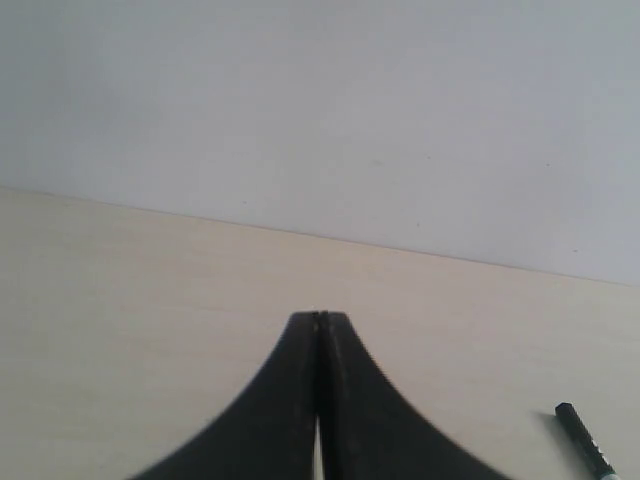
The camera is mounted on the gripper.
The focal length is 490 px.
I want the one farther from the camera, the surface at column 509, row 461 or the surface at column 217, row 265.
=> surface at column 217, row 265
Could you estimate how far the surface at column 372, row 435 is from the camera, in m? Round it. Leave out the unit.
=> 0.07
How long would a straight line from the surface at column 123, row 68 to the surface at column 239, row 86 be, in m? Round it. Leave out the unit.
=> 0.14
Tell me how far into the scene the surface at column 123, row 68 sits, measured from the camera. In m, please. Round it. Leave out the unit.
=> 0.62
